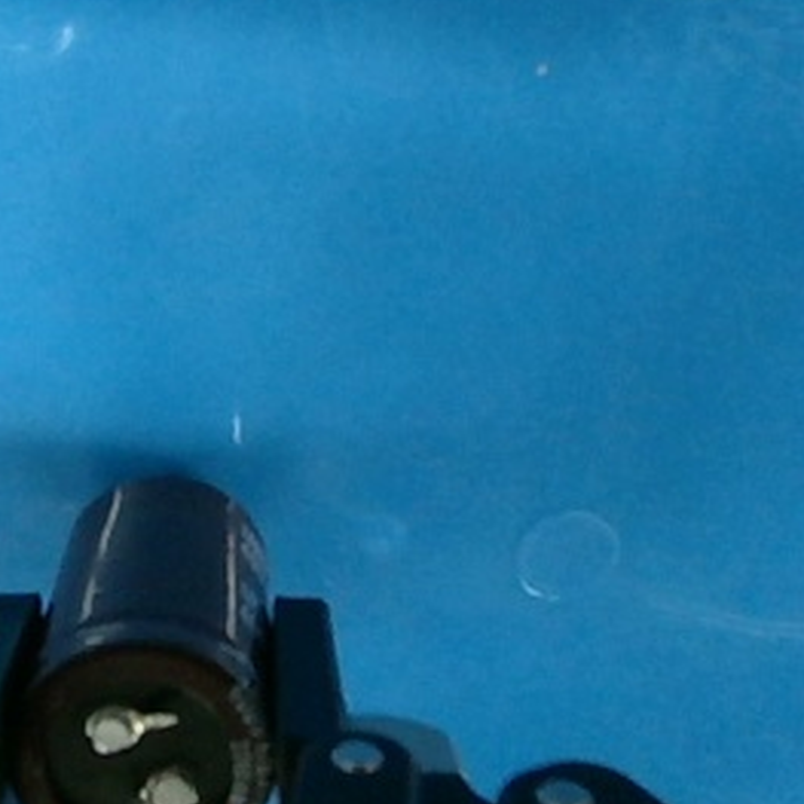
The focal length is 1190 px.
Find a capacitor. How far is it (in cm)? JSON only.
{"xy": [148, 652], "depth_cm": 12.4}
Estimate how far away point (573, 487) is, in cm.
18.1
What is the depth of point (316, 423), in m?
0.176
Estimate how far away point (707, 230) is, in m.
0.167
